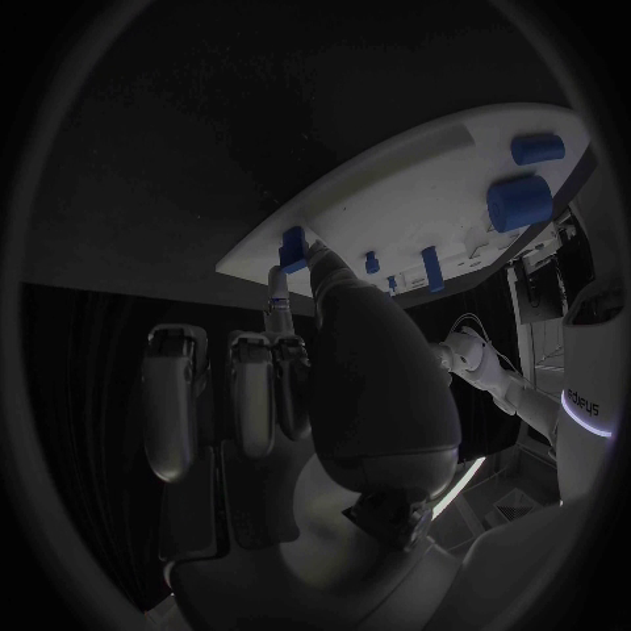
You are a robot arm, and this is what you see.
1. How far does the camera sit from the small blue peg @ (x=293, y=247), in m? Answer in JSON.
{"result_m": 0.131}
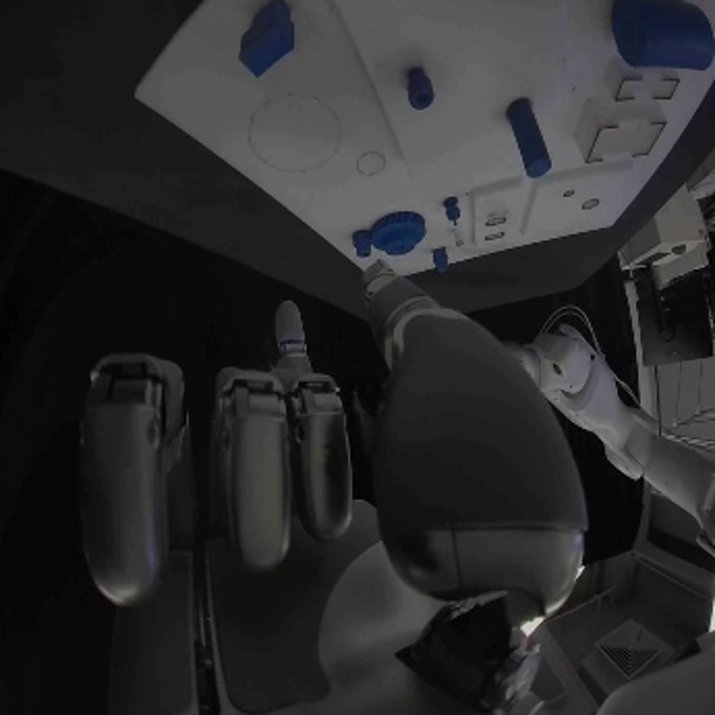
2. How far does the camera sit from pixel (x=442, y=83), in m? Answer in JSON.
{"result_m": 0.118}
